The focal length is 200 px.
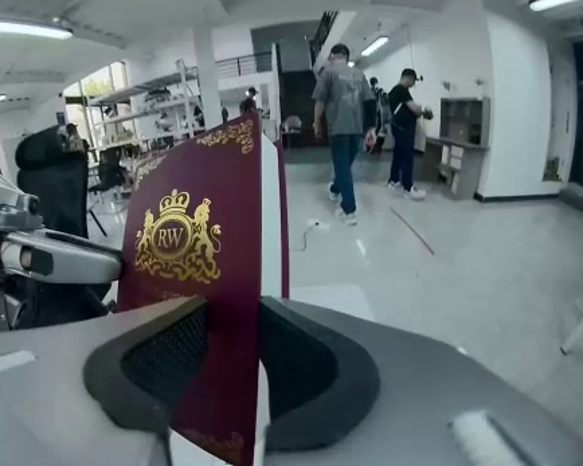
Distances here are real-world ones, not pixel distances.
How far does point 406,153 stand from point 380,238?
4.342 ft

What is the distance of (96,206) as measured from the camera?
7.906 ft

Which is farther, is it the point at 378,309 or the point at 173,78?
the point at 173,78

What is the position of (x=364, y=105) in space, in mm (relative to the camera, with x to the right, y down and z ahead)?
(726, -1116, 1659)

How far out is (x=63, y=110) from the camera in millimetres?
2764

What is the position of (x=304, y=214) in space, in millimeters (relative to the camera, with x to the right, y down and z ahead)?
(136, -195, 2169)

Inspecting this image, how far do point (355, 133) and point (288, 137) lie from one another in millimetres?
3059

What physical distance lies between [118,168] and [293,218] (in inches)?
102.40

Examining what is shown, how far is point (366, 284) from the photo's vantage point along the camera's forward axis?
1340 mm

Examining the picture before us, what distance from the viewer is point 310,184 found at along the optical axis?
298.5 centimetres

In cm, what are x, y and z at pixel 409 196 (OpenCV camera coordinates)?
(149.0, -40.5, 249.8)

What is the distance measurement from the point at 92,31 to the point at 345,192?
3.96 metres

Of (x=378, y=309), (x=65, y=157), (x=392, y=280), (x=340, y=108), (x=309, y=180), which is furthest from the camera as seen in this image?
(x=309, y=180)

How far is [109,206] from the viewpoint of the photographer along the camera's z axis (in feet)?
7.90

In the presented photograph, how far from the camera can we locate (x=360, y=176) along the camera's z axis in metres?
3.08

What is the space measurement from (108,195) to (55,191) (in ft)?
11.20

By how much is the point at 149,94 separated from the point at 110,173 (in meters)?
1.33

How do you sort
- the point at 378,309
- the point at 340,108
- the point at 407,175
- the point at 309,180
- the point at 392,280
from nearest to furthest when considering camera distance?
the point at 378,309
the point at 392,280
the point at 340,108
the point at 407,175
the point at 309,180

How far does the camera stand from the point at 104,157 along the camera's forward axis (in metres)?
1.93

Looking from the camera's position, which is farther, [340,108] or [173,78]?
[173,78]

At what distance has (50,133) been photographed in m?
0.37

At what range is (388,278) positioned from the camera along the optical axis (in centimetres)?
137.7

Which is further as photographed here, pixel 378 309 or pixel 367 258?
pixel 367 258
